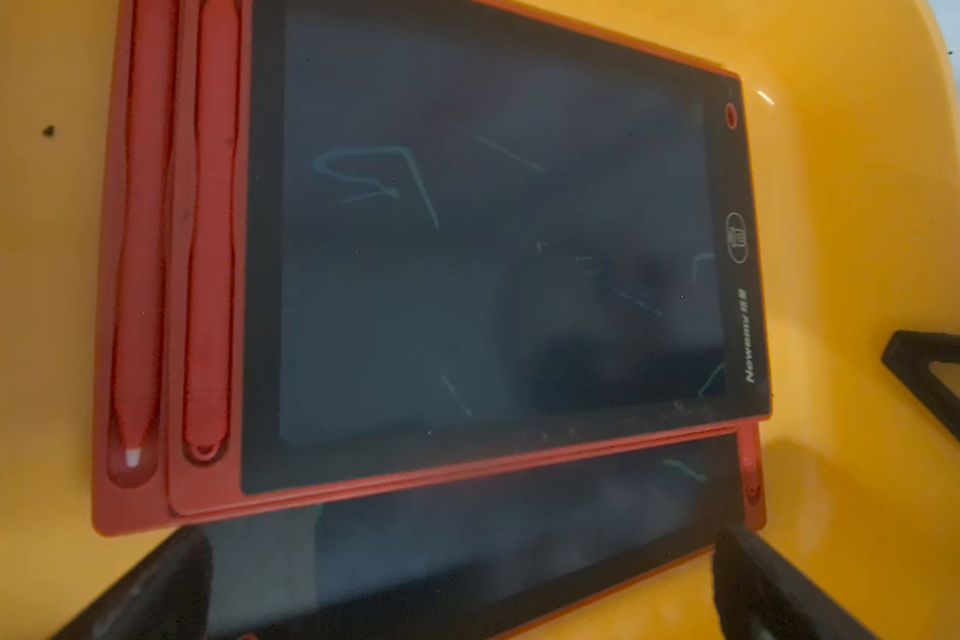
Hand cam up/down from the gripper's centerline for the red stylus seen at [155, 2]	up
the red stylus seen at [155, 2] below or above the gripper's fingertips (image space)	above
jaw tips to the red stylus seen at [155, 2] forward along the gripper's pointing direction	8.1 cm
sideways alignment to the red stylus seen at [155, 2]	7.8 cm left
